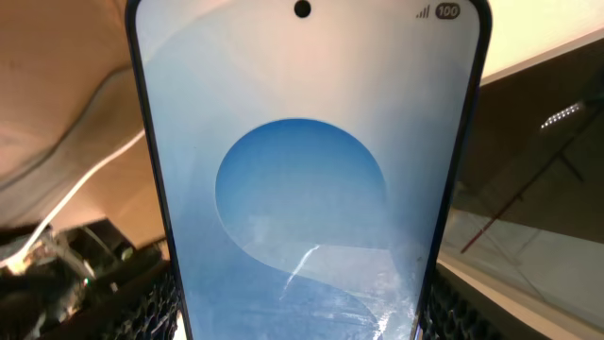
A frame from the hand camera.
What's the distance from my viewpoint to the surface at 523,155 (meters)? approx. 0.734 m
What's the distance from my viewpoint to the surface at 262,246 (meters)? approx. 0.088 m
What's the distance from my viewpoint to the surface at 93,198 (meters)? approx. 0.708 m
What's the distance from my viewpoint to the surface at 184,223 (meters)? approx. 0.086 m
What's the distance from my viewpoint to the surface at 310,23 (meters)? approx. 0.067 m
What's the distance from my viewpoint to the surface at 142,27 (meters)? approx. 0.068 m
